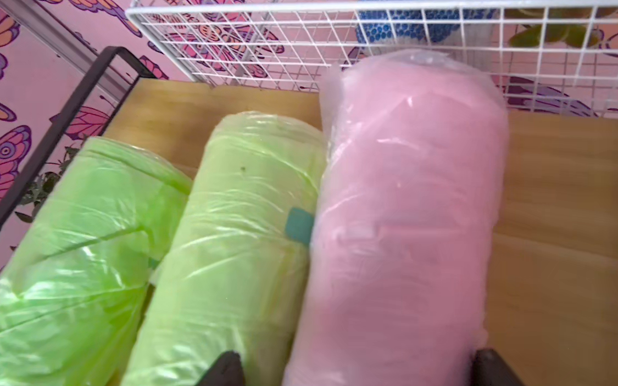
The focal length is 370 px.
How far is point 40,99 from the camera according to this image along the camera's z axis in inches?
26.06

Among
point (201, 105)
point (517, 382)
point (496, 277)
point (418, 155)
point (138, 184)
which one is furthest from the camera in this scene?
point (201, 105)

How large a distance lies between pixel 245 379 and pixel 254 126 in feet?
0.244

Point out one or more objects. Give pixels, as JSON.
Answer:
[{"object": "white wire basket", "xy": [408, 22]}]

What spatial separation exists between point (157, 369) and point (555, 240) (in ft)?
0.409

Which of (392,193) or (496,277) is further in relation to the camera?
(496,277)

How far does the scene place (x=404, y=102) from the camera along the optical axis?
10.1cm

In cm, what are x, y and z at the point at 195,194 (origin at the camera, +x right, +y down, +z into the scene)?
(-3.8, 0.0, 13.4)

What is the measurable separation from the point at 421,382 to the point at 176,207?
11.6cm

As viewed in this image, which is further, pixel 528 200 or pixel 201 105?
pixel 201 105

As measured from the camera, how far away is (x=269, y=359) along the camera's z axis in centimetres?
10.7

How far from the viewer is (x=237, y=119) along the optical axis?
139 millimetres

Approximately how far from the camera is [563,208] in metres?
0.117

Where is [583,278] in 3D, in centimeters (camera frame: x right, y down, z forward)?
(8.6, 2.5, 10.7)

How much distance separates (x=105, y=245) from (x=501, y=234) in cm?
14.2

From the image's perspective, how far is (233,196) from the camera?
12.5cm

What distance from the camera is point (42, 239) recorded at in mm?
148

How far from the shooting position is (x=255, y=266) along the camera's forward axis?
0.377 ft
